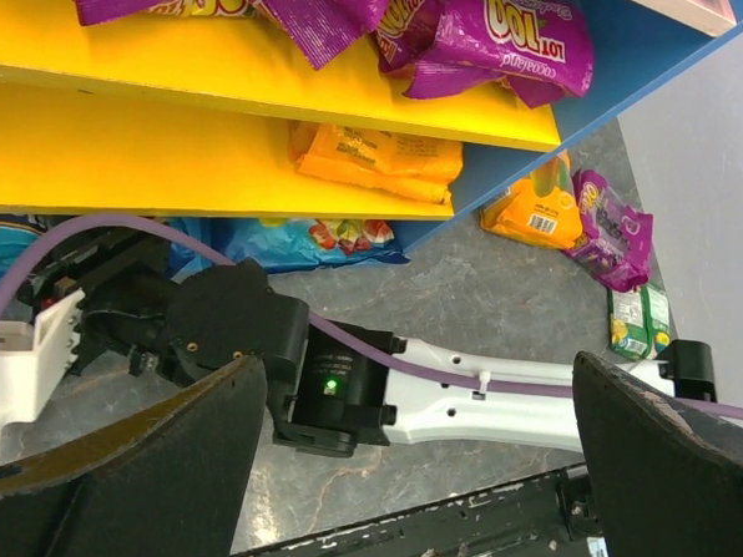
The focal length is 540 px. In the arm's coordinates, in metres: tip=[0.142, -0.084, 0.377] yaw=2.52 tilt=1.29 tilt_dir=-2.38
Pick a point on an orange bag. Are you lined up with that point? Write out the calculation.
Orange bag: pixel (405, 165)
Where the gripper would land if lowered straight down: (176, 455)
Offset right in the image ≈ 0.105 m
Offset up in the image ≈ 0.208 m
Image right, in the arm's axes = (cos(yaw), sin(yaw)) = (cos(2.52), sin(2.52)) = (-0.813, 0.582)
Image up, in the arm's axes = (-sin(yaw), cos(yaw)) = (-0.582, -0.813)
Move = offset right · image right + offset up · image up = 0.105 · (-0.813, 0.582) + 0.208 · (-0.582, -0.813) = (-0.206, -0.108) m
Goal = tip + move = (0.142, -0.084) + (-0.206, -0.108) = (-0.064, -0.192) m
Length of the move = √((-0.206)² + (-0.108)²) = 0.233 m
Lined up (within 0.02 m)? 0.233 ≥ 0.02, so no
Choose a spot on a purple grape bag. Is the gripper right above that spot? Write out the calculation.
Purple grape bag: pixel (519, 38)
Where the gripper would land if lowered straight down: (176, 455)
Offset right in the image ≈ 0.089 m
Offset up in the image ≈ 0.199 m
Image right, in the arm's axes = (cos(yaw), sin(yaw)) = (cos(2.52), sin(2.52)) = (-0.813, 0.582)
Image up, in the arm's axes = (-sin(yaw), cos(yaw)) = (-0.582, -0.813)
Move = offset right · image right + offset up · image up = 0.089 · (-0.813, 0.582) + 0.199 · (-0.582, -0.813) = (-0.188, -0.110) m
Goal = tip + move = (0.142, -0.084) + (-0.188, -0.110) = (-0.046, -0.194) m
Length of the move = √((-0.188)² + (-0.110)²) = 0.218 m
Lined up (within 0.02 m)? 0.218 ≥ 0.02, so no
